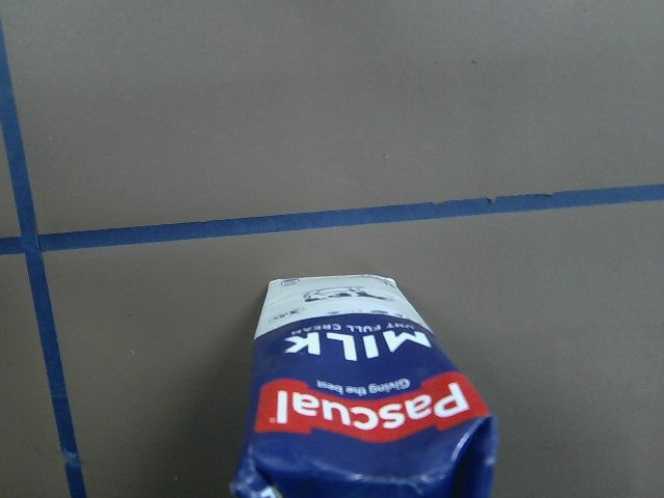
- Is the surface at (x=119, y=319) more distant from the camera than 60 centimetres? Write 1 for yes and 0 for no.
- 0
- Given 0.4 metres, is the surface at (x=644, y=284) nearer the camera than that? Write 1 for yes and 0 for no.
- 1
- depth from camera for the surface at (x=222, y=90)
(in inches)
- 10.5 inches
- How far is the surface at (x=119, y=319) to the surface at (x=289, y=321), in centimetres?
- 15.1 centimetres
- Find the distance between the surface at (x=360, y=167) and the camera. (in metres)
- 0.277 metres
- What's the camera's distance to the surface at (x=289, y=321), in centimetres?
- 18.1 centimetres
